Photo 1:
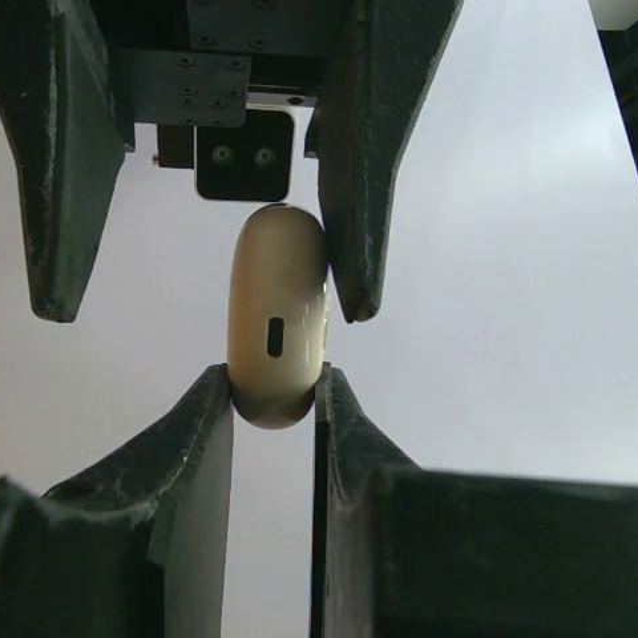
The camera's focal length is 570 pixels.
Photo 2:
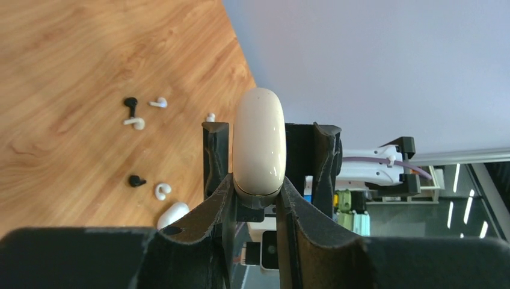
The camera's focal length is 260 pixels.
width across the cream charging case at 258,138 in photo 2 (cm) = 2.1
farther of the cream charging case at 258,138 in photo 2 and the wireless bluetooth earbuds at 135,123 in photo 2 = wireless bluetooth earbuds
